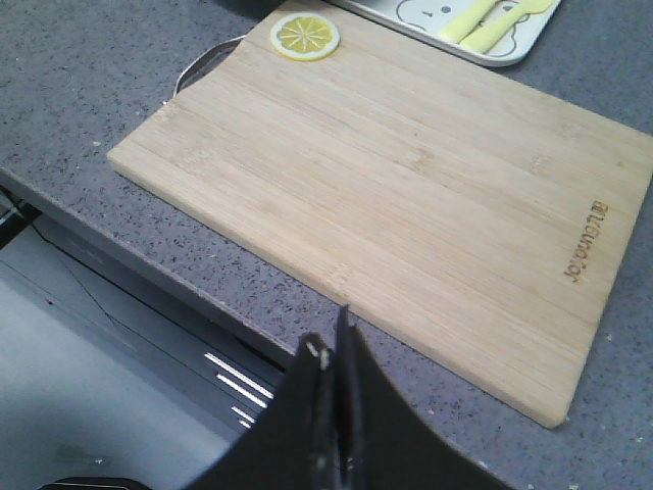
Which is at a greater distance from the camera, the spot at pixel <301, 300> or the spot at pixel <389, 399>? The spot at pixel <301, 300>.
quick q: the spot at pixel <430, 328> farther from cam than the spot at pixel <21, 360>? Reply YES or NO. NO.
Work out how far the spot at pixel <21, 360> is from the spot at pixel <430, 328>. 1.111 meters.
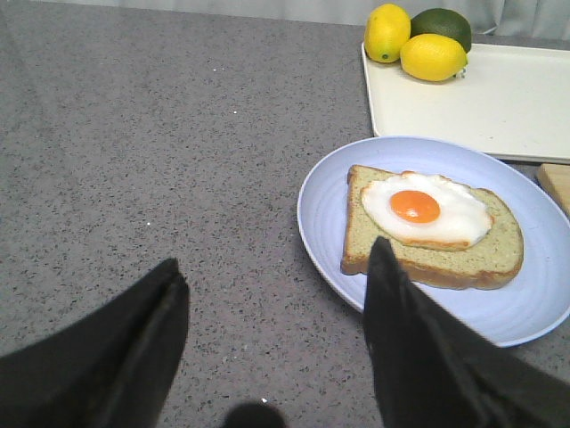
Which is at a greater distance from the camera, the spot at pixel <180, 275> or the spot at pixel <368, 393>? The spot at pixel <368, 393>.
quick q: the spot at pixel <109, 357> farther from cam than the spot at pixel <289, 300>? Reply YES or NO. NO.
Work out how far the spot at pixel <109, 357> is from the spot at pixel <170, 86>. 0.514 meters.
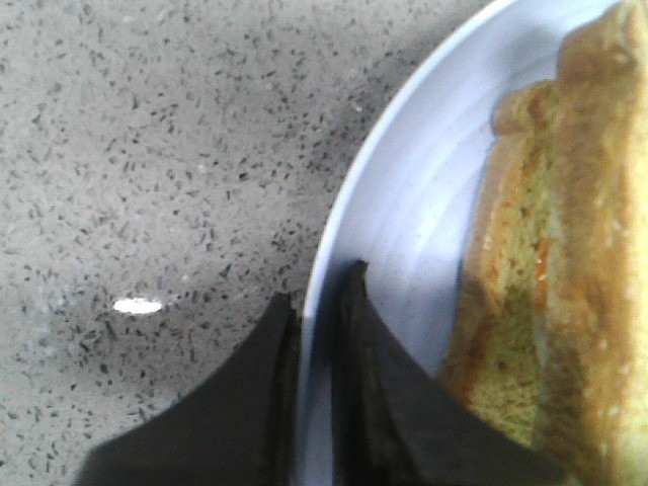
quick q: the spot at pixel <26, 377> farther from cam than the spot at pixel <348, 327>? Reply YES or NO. YES.
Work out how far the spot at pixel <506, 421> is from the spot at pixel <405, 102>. 0.080 meters.
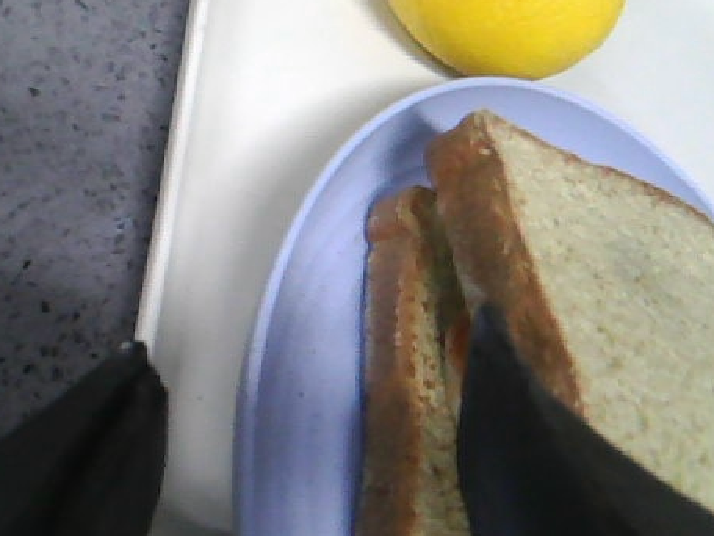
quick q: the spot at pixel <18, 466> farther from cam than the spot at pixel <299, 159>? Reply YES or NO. NO.
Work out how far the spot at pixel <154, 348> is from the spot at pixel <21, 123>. 0.059 meters.
